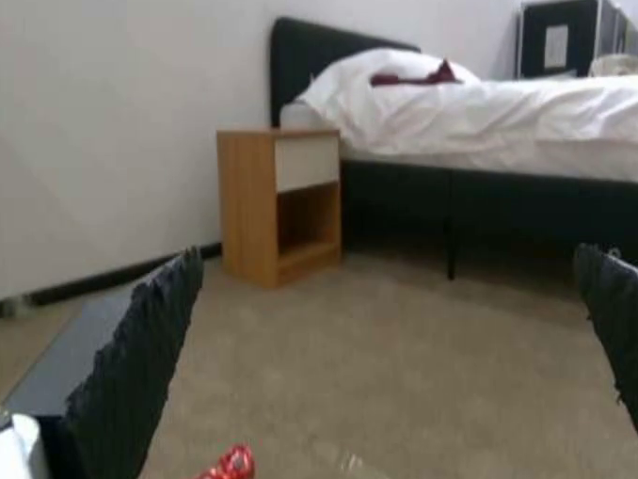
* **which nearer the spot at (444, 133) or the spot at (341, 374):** the spot at (341, 374)
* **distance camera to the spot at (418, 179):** 6 feet
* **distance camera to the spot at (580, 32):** 15 feet
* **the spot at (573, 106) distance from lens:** 5 feet
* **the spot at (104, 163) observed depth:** 6 feet
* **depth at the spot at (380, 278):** 6 feet
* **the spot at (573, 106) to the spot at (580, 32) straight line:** 12 feet
